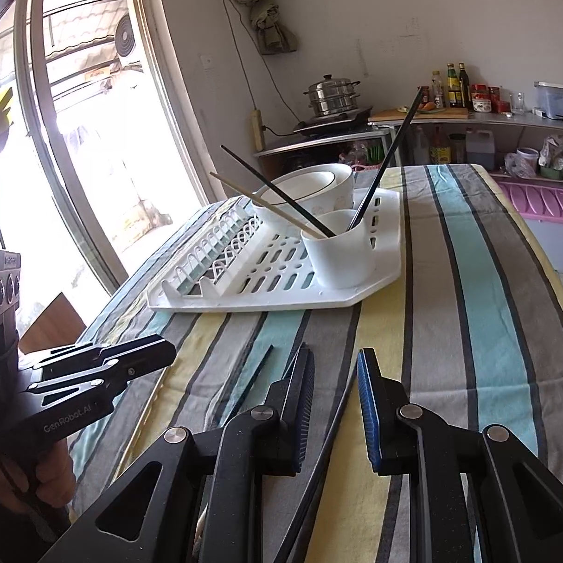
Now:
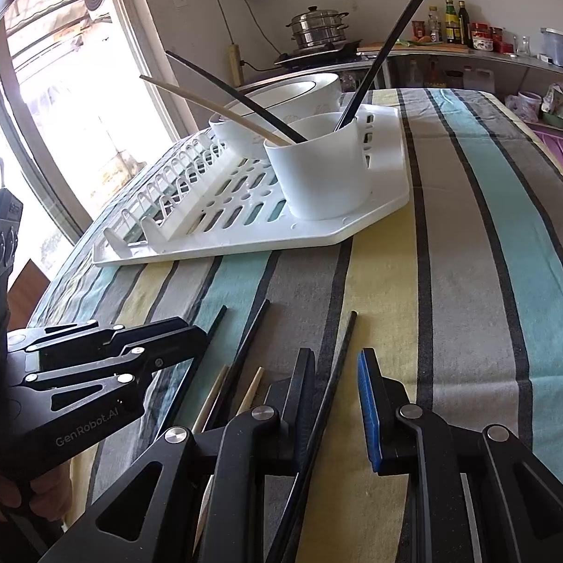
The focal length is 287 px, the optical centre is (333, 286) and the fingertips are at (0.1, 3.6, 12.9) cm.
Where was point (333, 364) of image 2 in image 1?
[345, 388]
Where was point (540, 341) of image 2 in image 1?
[486, 364]
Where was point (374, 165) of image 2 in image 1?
[377, 246]
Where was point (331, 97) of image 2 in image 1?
[347, 190]
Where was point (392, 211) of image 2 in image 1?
[389, 282]
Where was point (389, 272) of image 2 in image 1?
[385, 324]
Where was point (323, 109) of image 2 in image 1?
[341, 201]
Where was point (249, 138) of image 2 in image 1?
[284, 223]
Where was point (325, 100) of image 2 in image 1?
[343, 193]
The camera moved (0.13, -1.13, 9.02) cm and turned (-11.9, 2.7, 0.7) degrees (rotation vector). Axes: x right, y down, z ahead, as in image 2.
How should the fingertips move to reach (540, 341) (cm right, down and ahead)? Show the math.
In image 1: (486, 364)
Lens distortion: too large to triangulate
Depth ≈ 12.2 cm
Right of the camera ≈ 11.1 cm
Down from the camera ≈ 2.9 cm
Offset = (right, down, depth) - fingertips = (11.1, 2.9, 12.2) - (0.1, 3.6, 12.9) = (11.0, -0.7, -0.7) cm
Between the fingers? no
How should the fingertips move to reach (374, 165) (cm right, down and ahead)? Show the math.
In image 1: (377, 246)
Lens distortion: too large to triangulate
Depth ≈ 23.2 cm
Right of the camera ≈ 3.6 cm
Down from the camera ≈ -10.6 cm
Offset = (right, down, depth) - fingertips = (3.6, -10.6, 23.2) - (0.1, 3.6, 12.9) = (3.5, -14.2, 10.3) cm
Between the fingers? no
